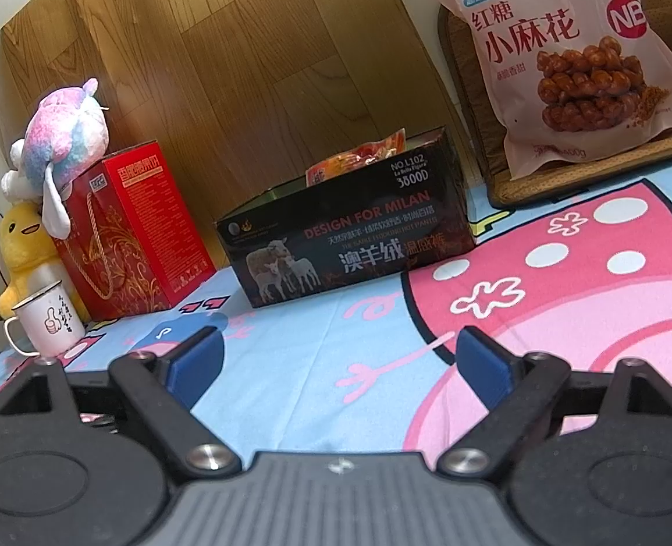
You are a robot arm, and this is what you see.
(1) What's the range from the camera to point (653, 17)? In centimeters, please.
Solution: 29.9cm
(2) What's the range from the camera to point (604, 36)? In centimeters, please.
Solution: 28.3cm
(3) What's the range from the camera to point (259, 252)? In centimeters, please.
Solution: 35.3cm
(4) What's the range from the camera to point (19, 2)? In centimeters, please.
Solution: 48.7cm
